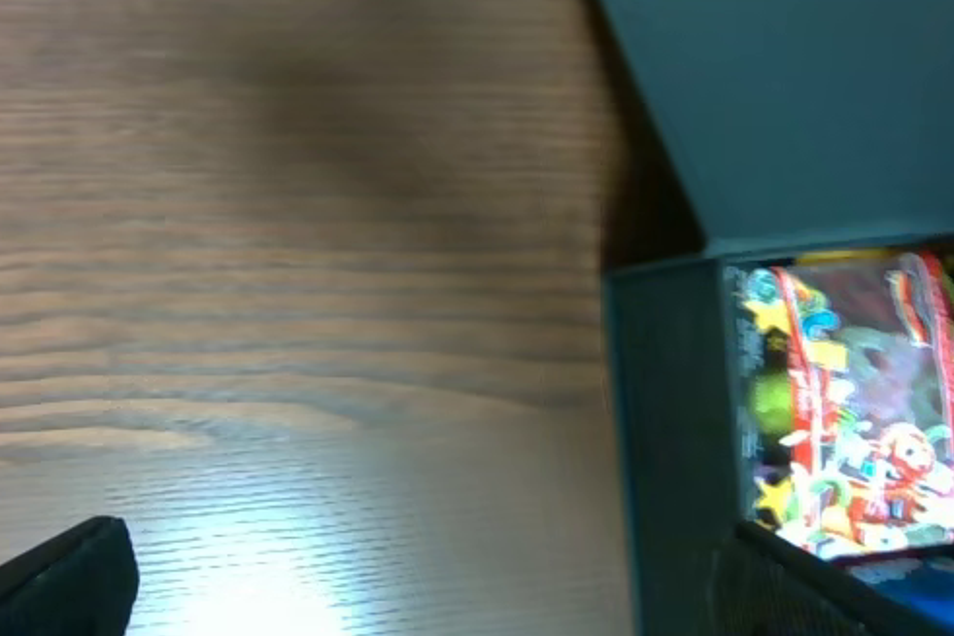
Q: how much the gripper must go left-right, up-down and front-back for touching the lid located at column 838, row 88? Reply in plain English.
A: Estimate: 6.2 inches right, 2.0 inches up and 7.1 inches forward.
